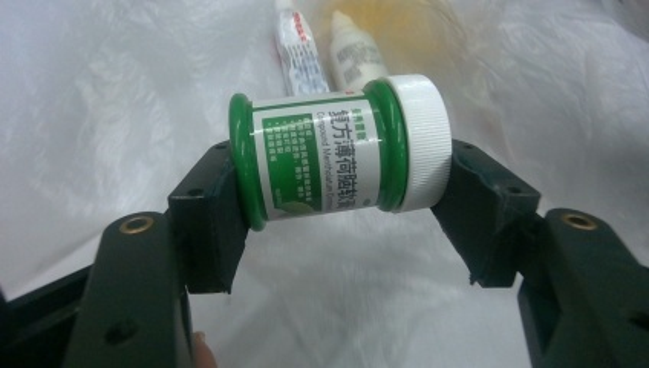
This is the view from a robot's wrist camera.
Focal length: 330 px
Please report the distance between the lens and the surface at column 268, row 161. Roughly 3.1 in.
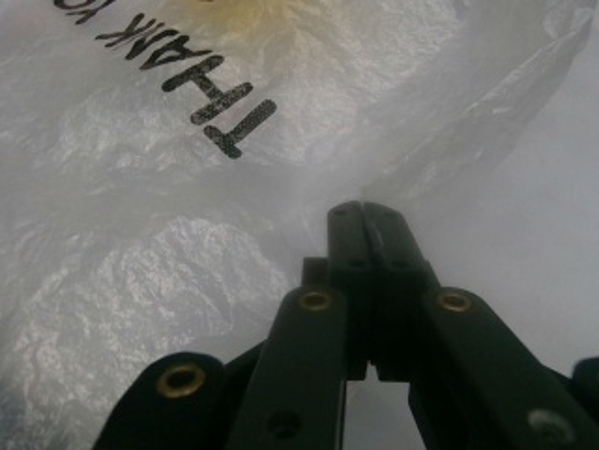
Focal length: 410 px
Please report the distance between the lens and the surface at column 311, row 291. Roughly 3.0 in.
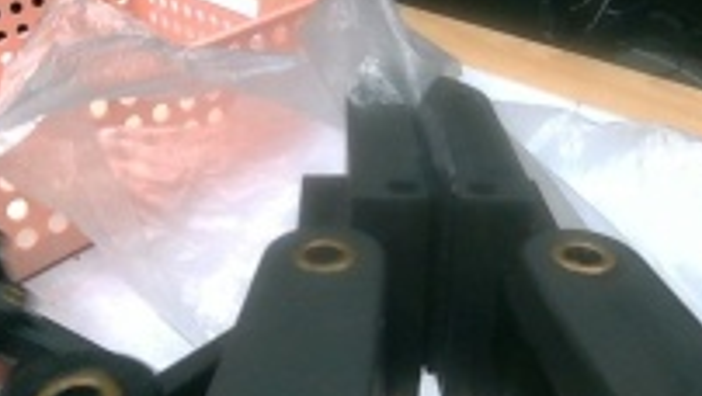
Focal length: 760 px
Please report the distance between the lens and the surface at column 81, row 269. Roughly 13.6 in.
